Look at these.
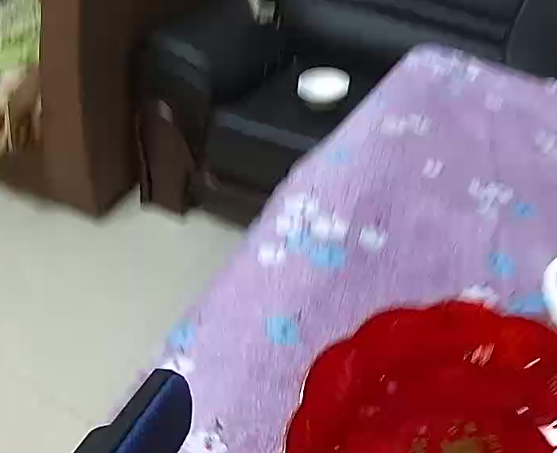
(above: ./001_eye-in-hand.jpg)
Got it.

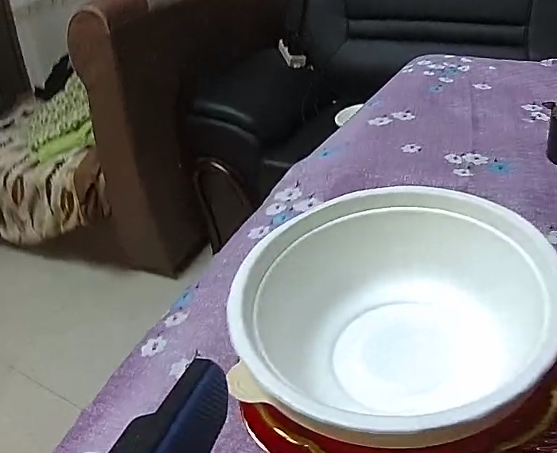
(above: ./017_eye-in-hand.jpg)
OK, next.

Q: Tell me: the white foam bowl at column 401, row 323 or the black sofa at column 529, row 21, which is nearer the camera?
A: The white foam bowl.
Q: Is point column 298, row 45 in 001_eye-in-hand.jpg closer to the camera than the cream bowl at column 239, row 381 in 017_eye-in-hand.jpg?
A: No.
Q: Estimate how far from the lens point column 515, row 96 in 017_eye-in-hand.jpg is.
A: 60.8 cm.
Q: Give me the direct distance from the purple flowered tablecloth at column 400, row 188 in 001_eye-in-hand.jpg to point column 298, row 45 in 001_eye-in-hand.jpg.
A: 122.5 cm.
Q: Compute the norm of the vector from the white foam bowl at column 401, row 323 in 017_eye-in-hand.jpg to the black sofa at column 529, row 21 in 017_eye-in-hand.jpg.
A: 146.4 cm.
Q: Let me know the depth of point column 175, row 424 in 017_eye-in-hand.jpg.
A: 9.2 cm.
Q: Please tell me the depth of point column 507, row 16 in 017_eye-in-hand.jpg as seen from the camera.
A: 134.5 cm.
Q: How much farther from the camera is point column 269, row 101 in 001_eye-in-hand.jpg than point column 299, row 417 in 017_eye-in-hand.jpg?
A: 113.4 cm.
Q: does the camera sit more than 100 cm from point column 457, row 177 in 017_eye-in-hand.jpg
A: No.
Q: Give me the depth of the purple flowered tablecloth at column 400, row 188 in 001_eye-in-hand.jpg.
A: 43.2 cm.
